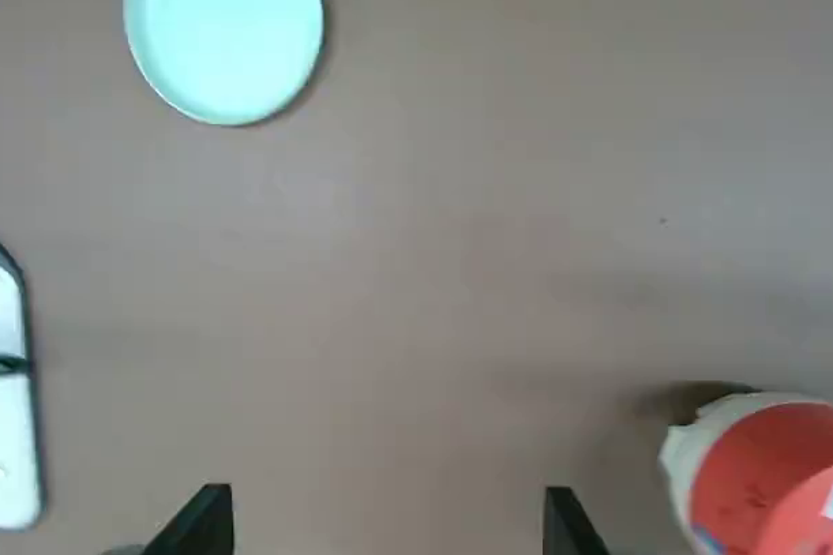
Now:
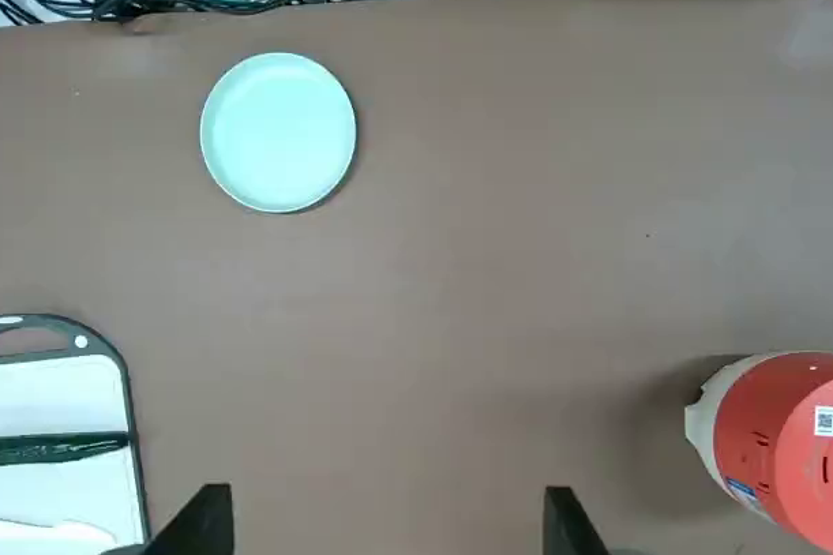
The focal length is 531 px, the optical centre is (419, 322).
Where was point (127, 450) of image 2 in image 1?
[20, 377]
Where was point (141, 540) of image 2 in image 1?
[32, 478]
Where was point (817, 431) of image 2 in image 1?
[827, 511]
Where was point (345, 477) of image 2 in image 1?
[266, 445]
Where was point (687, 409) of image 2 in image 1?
[673, 429]
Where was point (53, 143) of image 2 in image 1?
out of view
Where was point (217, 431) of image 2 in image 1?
[126, 372]
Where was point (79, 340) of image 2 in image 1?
out of view
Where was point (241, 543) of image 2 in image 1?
[145, 497]
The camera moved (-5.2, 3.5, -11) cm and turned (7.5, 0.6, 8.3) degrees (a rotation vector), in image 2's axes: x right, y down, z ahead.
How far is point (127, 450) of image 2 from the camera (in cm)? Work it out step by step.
In image 1: (20, 377)
Lens distortion: small
With the camera's turn undone = (20, 377) rotated by (-7.5, -0.6, -8.3) degrees = (17, 510)
Disparity in x = 17 - 127 = -110 px
Pixels from centre = 17 - 419 = -402 px
Depth = (focal length * move right - pixels from centre * move ahead) / disparity = (531 * (-5.2) - (-402) * (-11)) / (-110) = (-2761.2 - 4422) / (-110) = -7183.2 / (-110) = 65.3 cm
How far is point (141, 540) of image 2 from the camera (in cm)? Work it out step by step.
In image 1: (32, 478)
Lens distortion: small
With the camera's turn undone = (32, 478) rotated by (-7.5, -0.6, -8.3) degrees = (35, 618)
Disparity in x = 35 - 141 = -106 px
Pixels from centre = 35 - 419 = -384 px
Depth = (focal length * move right - pixels from centre * move ahead) / disparity = (531 * (-5.2) - (-384) * (-11)) / (-106) = (-2761.2 - 4224) / (-106) = -6985.2 / (-106) = 65.9 cm
